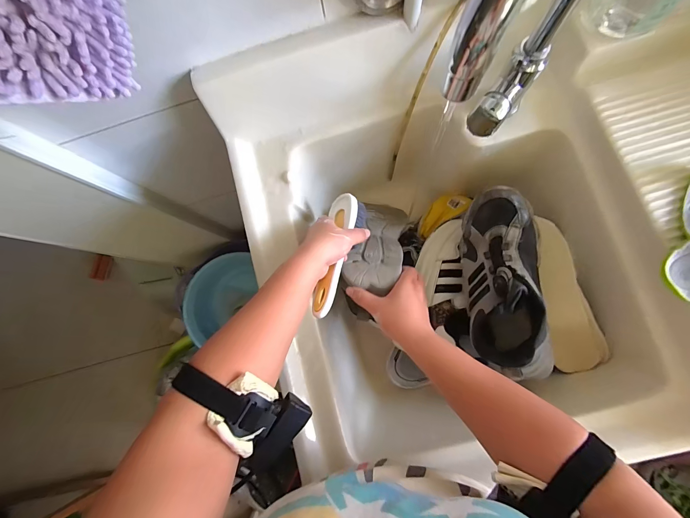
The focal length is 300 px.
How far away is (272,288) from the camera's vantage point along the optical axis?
1.055 feet

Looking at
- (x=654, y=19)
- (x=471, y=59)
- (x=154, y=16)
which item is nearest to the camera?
(x=471, y=59)

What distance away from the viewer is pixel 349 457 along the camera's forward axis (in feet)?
1.253

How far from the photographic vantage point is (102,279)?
1.268 m

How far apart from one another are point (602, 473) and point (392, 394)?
358mm

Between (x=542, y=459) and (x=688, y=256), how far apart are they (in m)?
0.278

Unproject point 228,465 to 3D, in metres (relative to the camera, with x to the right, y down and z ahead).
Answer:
(-0.096, 0.169, 0.249)

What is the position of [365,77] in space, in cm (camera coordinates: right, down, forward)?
(2.8, -25.2, 42.3)

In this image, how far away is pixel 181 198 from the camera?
0.701m

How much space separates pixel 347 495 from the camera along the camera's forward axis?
23.6 cm

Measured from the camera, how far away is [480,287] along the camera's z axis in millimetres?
436

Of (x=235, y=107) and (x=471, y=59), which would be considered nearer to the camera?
(x=471, y=59)

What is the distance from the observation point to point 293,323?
0.327 metres

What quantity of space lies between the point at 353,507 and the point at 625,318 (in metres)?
0.428

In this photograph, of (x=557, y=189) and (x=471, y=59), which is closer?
(x=471, y=59)

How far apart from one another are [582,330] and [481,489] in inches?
10.50

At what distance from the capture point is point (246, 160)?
0.451 m

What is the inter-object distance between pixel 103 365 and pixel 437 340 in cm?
182.1

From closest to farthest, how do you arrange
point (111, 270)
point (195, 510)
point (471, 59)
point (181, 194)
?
point (471, 59), point (195, 510), point (181, 194), point (111, 270)

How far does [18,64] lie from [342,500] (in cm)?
39.9

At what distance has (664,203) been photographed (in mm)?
350

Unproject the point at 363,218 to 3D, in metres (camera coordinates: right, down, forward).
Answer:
(0.028, -0.060, 0.450)

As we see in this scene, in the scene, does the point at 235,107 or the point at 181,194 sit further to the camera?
the point at 181,194
